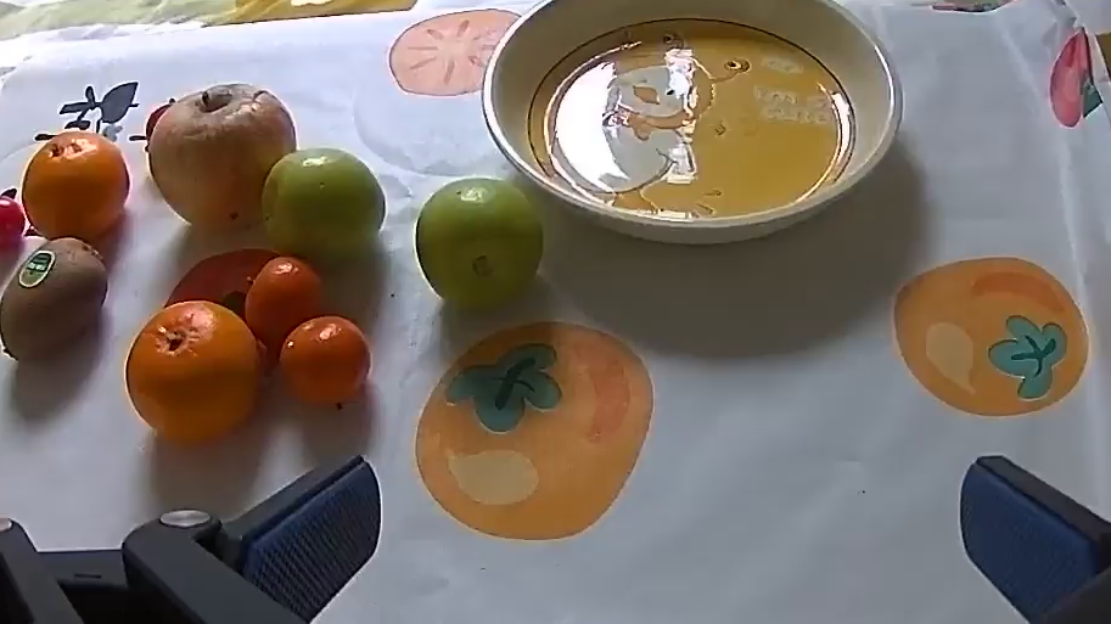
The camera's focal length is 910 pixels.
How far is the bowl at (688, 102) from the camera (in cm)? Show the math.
Physical size: about 19.5 cm
Opposite edges: (483, 103), (899, 103)
Size in pixels = 899 - 483 = 416 px
Depth = focal length * physical size / size in pixels = 910 * 19.5 / 416 = 42.7 cm
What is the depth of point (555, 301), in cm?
38.0
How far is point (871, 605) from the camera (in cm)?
29.3
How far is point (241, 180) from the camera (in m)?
0.374
